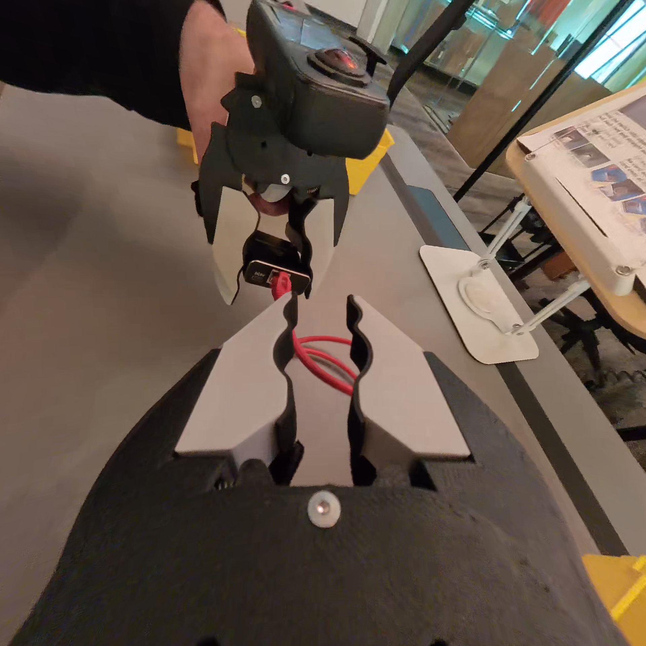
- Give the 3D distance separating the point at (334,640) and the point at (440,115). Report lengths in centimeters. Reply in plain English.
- Going straight from the point at (334,640) to the point at (440,115) covers 472.4 centimetres.
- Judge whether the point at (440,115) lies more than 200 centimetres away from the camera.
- Yes.
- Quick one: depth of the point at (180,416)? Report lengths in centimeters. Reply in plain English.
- From where the picture was taken, the point at (180,416) is about 7.1 centimetres away.
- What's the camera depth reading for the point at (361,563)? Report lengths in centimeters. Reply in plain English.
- The z-distance from the camera to the point at (361,563) is 4.3 centimetres.
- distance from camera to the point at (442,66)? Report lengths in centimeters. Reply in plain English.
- The scene depth at the point at (442,66) is 422.3 centimetres.
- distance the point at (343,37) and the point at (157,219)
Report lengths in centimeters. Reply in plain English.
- The point at (343,37) and the point at (157,219) sit about 519.1 centimetres from each other.
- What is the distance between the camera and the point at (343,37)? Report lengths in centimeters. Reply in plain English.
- From where the picture was taken, the point at (343,37) is about 376.8 centimetres away.
